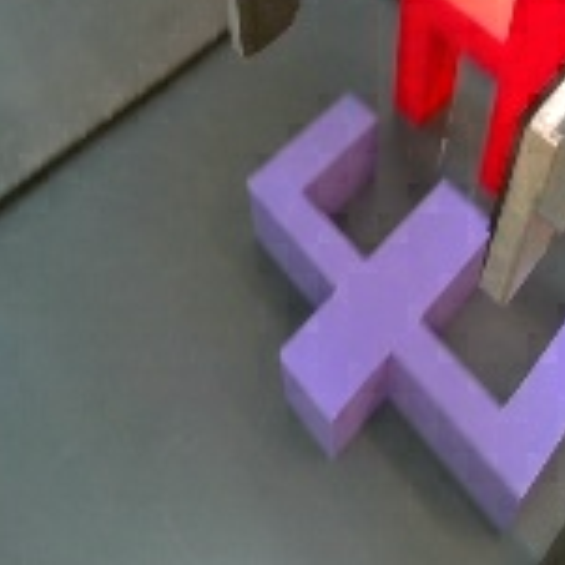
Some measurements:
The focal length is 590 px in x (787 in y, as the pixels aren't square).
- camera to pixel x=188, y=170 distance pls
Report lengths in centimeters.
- 32.3 cm.
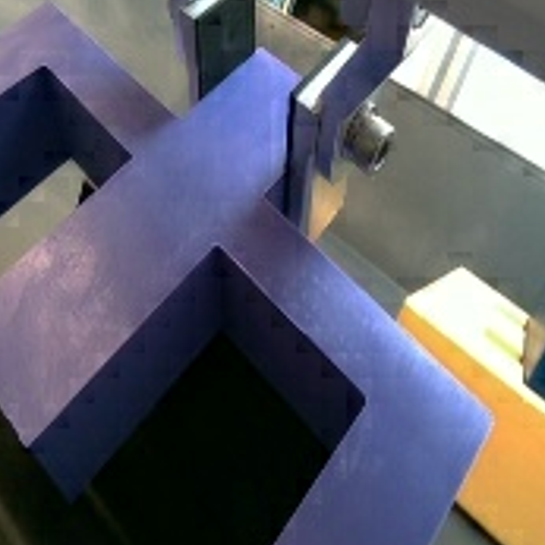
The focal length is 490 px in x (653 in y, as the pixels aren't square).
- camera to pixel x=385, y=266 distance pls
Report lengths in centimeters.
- 54.7 cm.
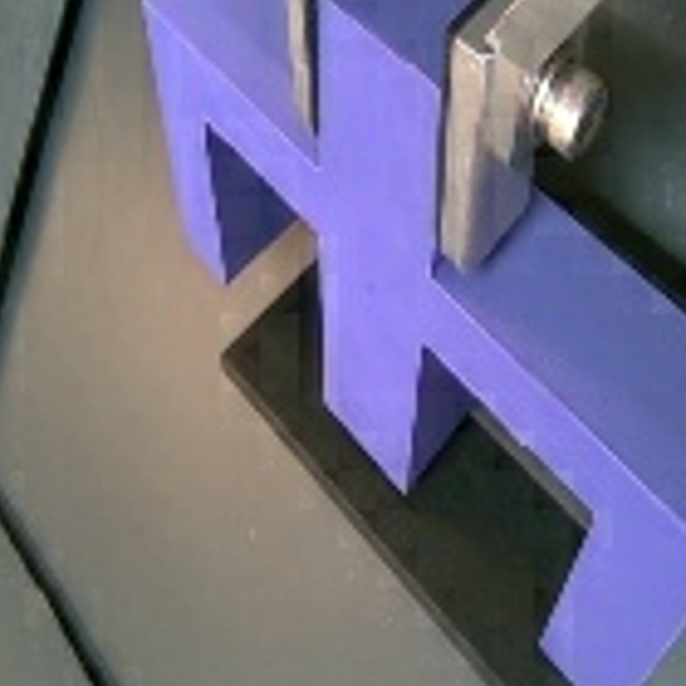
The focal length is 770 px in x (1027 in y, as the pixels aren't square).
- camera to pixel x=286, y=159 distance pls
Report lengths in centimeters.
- 16.8 cm.
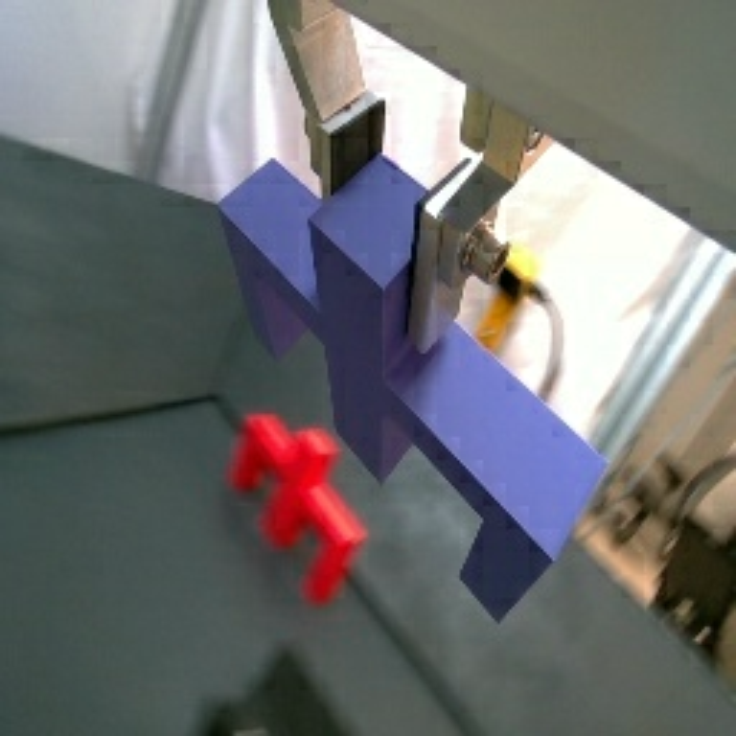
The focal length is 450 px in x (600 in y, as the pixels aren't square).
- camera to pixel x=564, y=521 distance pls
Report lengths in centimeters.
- 12.5 cm.
